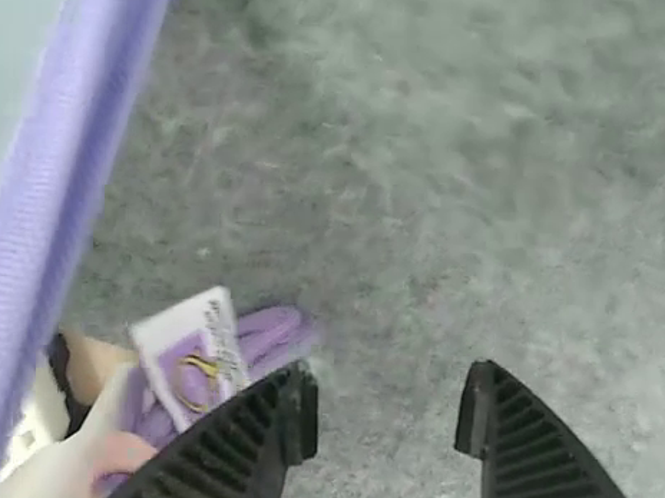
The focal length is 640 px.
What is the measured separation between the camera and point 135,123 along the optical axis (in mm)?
196

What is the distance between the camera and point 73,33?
0.445 ft

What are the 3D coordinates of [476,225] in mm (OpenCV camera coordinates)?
(46, -8, 207)

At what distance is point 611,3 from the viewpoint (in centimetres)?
19.1

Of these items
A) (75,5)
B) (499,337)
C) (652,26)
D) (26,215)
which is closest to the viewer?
(26,215)

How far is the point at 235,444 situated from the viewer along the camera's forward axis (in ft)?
0.343

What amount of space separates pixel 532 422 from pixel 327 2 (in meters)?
0.133

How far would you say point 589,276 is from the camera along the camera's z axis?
21.2 centimetres

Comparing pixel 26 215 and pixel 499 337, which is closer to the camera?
pixel 26 215

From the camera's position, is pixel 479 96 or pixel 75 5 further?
pixel 479 96

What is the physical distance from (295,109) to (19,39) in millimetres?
79

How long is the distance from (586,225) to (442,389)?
74mm

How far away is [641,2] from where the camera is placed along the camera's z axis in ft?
0.626

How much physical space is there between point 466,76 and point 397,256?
59mm

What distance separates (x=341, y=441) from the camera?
0.741 ft

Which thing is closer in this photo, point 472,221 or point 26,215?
point 26,215

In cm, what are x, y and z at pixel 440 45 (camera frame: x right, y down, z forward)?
(3.2, -6.0, 19.2)

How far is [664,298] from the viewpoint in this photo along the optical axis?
215 millimetres

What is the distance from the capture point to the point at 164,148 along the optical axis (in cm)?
19.8

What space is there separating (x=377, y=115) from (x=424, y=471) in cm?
12.7

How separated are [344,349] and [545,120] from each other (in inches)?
3.85

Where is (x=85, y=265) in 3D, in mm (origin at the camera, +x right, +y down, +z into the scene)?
(-77, 5, 206)

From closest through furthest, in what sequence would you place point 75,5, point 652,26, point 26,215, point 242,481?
1. point 242,481
2. point 26,215
3. point 75,5
4. point 652,26
